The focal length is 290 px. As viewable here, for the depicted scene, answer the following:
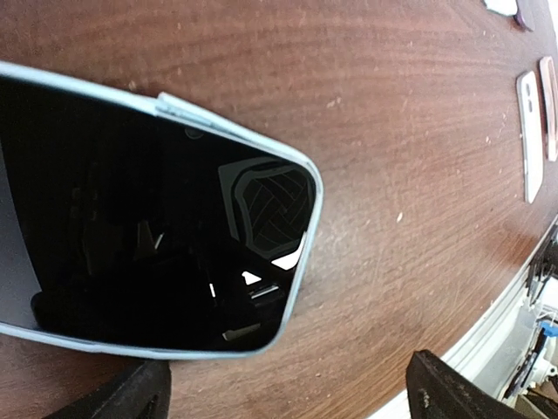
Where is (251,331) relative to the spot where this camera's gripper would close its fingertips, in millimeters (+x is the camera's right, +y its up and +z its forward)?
(-14, 11, 11)

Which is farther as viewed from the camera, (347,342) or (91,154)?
(347,342)

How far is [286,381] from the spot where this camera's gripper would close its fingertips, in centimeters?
4.6

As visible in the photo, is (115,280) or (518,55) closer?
(115,280)

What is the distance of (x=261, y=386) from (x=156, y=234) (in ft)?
0.293

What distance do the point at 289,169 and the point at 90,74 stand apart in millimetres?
73

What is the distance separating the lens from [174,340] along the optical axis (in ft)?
0.293

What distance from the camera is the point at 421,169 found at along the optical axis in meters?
0.147

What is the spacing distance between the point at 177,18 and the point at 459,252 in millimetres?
218

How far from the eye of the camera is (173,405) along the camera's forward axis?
0.334 feet

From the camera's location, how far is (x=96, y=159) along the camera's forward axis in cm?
6.6

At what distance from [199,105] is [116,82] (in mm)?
28

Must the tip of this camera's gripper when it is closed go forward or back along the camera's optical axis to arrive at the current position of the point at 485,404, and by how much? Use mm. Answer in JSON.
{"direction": "back", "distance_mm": 40}

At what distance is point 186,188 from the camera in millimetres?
83

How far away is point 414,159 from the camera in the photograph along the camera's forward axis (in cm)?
14.3

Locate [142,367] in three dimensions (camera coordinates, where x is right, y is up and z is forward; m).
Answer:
(-0.045, -0.046, 0.076)

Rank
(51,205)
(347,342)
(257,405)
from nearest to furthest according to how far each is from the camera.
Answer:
(51,205) → (257,405) → (347,342)

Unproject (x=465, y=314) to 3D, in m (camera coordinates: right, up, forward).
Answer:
(0.164, -0.088, 0.227)

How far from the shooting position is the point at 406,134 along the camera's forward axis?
13.6 cm

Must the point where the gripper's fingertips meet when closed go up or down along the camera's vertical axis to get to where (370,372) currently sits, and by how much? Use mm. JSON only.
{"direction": "down", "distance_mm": 45}

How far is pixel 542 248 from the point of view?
0.373m

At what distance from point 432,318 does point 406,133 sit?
0.136 meters

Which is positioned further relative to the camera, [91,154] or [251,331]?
[251,331]

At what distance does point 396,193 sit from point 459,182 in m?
0.070

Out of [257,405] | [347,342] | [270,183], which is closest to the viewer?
[270,183]

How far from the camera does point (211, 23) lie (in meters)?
0.081

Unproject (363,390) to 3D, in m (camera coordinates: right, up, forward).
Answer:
(0.050, -0.113, 0.167)
